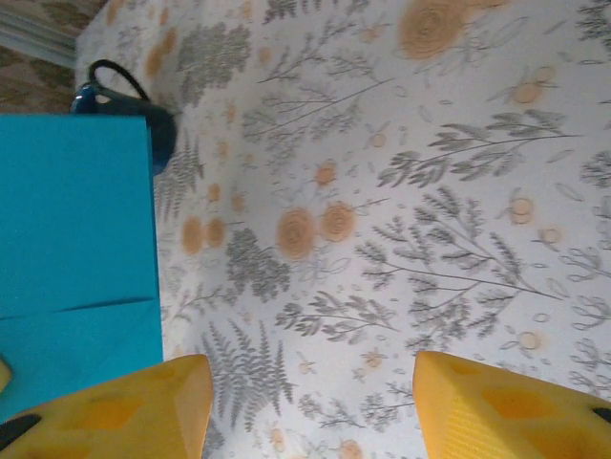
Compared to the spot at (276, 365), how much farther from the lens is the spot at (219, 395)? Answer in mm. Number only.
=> 48
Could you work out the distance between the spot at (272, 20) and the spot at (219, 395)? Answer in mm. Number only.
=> 347
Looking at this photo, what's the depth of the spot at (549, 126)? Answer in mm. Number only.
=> 189
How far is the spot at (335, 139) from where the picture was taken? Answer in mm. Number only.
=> 276
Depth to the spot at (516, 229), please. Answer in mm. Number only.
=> 196
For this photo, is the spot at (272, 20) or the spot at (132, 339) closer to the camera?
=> spot at (132, 339)
